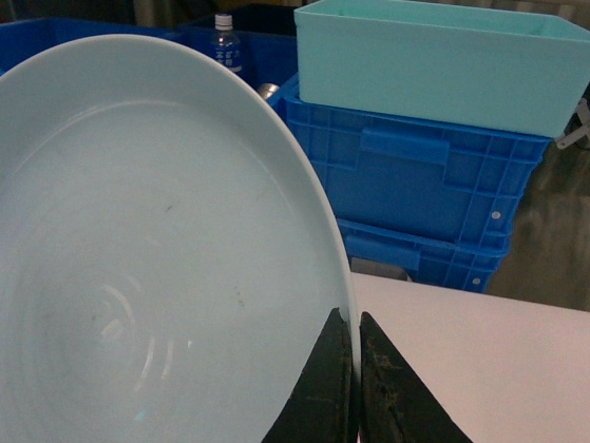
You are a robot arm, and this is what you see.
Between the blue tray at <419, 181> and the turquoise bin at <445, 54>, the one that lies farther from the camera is the blue tray.
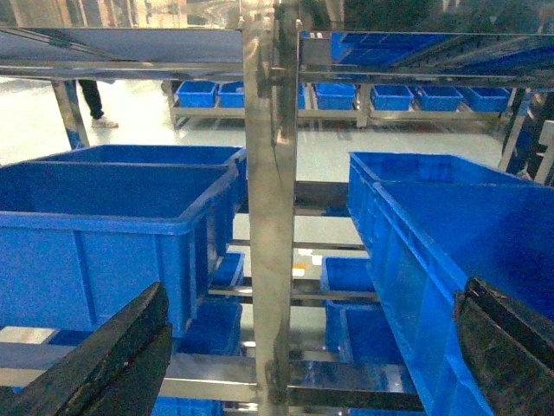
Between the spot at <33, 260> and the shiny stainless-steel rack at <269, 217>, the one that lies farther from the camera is the spot at <33, 260>.
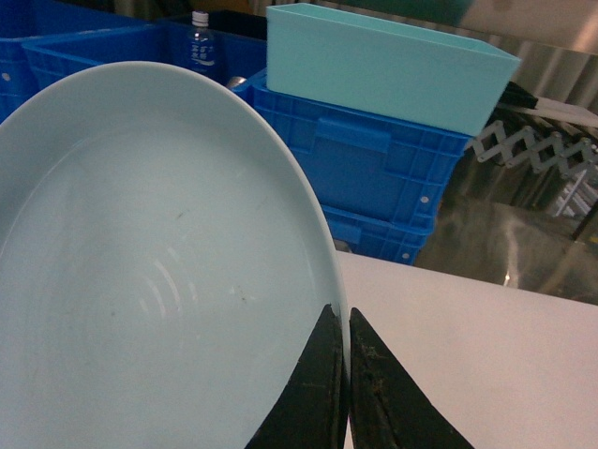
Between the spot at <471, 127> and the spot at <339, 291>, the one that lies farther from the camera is the spot at <471, 127>.
